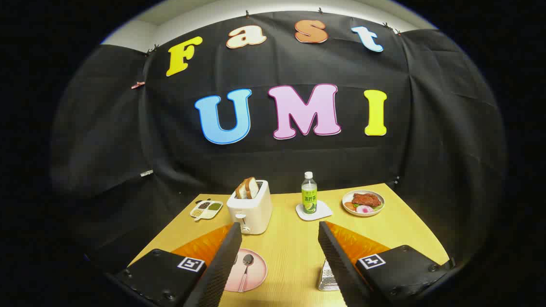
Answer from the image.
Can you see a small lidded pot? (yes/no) no
